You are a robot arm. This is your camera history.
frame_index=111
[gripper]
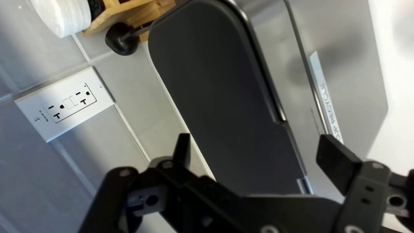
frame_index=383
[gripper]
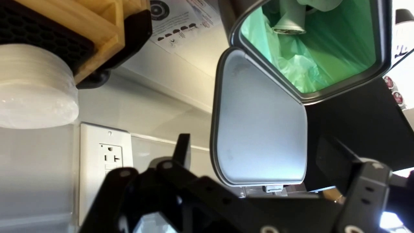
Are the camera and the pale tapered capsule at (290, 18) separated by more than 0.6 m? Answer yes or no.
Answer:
no
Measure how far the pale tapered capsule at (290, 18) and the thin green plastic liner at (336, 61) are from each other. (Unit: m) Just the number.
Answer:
0.092
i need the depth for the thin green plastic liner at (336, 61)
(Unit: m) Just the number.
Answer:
0.341
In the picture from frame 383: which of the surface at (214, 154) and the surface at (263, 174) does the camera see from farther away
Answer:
surface at (263, 174)
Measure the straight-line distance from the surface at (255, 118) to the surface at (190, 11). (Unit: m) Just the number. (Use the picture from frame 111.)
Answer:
0.084
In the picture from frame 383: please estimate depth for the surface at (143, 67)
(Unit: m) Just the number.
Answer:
0.417
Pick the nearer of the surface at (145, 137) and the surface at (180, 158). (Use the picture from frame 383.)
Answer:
surface at (180, 158)
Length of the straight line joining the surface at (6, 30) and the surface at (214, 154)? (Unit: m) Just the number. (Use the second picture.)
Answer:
0.168
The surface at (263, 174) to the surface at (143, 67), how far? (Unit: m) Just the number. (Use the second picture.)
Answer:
0.291
